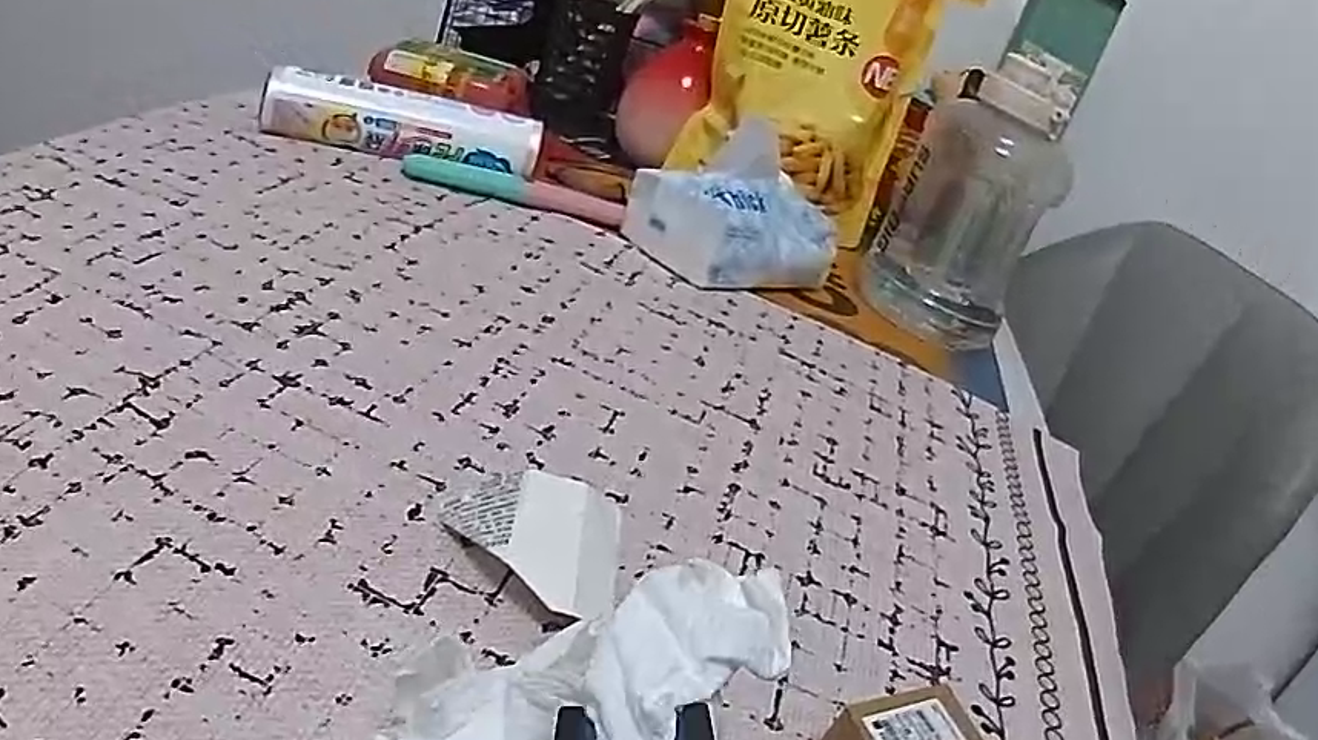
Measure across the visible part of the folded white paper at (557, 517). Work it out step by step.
Actual size ~ 4.0 cm
Edge pixels: (508, 575), (586, 484)
Apparent size = sqrt((586 - 508)**2 + (575 - 484)**2) = 120 px
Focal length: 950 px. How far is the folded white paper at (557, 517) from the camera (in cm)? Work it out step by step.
Depth = focal length * actual size / apparent size = 950 * 4.0 / 120 = 31.7 cm
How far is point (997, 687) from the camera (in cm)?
36.0
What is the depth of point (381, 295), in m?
0.457
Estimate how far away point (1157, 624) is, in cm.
74.7
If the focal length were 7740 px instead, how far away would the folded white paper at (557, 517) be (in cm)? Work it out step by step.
Depth = focal length * actual size / apparent size = 7740 * 4.0 / 120 = 258.0 cm
